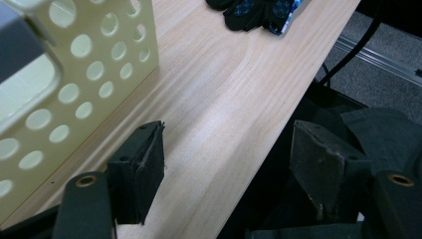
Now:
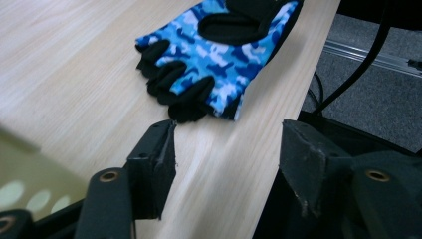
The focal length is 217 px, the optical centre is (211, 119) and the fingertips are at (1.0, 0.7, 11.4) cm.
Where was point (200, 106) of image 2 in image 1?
[254, 17]
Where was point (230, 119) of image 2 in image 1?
[277, 32]
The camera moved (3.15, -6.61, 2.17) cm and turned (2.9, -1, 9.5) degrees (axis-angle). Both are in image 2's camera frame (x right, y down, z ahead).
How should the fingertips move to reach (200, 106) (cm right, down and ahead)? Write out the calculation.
In image 1: (254, 17)
Lens distortion: small
With the camera's turn undone = (254, 17) rotated by (-2.9, 1, -9.5) degrees = (241, 24)
Shift in y = 24 - 106 = -82 px
Pixels from centre = 24 - 119 = -95 px
Depth = (focal length · move down - pixels from centre · move ahead) / shift = (217 · (-6.61) - (-95) · 2.17) / (-82) = (-1434.37 - (-206.15)) / (-82) = -1228.22 / (-82) = 15.0 cm
Right of the camera = (x - centre x) · depth / focal length = (200 - 211) · 15.0 / 217 = -0.8 cm
Down from the camera = (y - centre y) · depth / focal length = (106 - 119) · 15.0 / 217 = -0.9 cm
From the fingertips = (right, down, depth) - fingertips = (-0.8, -0.9, 15.0) - (1.0, 0.7, 11.4) = (-1.8, -1.6, 3.6) cm
Would closing now pinch that exact spot? no
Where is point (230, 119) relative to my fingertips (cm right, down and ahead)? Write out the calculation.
In image 1: (277, 32)
Lens distortion: small
With the camera's turn undone = (277, 32) rotated by (-2.9, 1, -9.5) degrees = (266, 34)
Shift in y = 34 - 119 = -85 px
Pixels from centre = 34 - 119 = -85 px
Depth = (focal length · move down - pixels from centre · move ahead) / shift = (217 · (-6.61) - (-85) · 2.17) / (-85) = (-1434.37 - (-184.45)) / (-85) = -1249.92 / (-85) = 14.7 cm
Right of the camera = (x - centre x) · depth / focal length = (230 - 211) · 14.7 / 217 = 1.3 cm
Down from the camera = (y - centre y) · depth / focal length = (119 - 119) · 14.7 / 217 = 0.0 cm
From the fingertips = (right, down, depth) - fingertips = (1.3, 0.0, 14.7) - (1.0, 0.7, 11.4) = (0.3, -0.7, 3.3) cm
Would closing now pinch that exact spot? no
